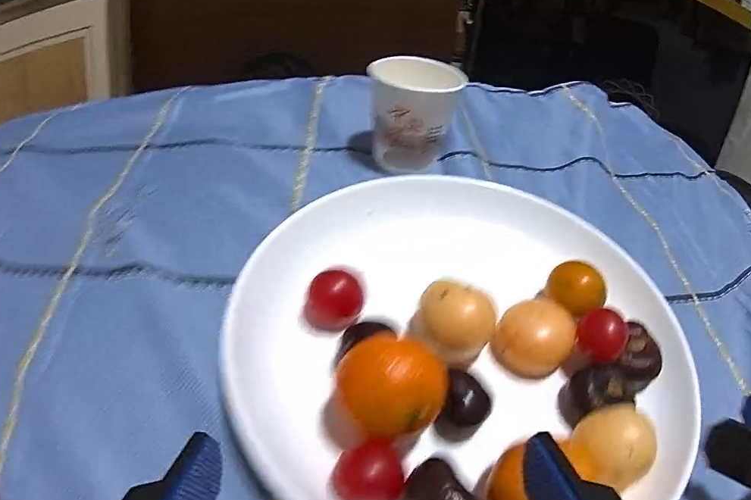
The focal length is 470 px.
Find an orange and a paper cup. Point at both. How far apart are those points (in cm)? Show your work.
Orange: pixel (392, 382), depth ~ 17.6 cm
Paper cup: pixel (417, 92), depth ~ 29.5 cm
Difference across the image ~ 18.3 cm
Depth difference = 29.5 - 17.6 = 11.9 cm
Straight-line distance = sqrt(difference across the image**2 + depth difference**2) = sqrt(18.3**2 + 11.9**2) = 21.8 cm
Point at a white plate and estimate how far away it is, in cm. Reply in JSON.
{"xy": [405, 232], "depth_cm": 30.0}
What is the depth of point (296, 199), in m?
0.33
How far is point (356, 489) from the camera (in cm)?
17.1
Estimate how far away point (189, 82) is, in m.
1.02
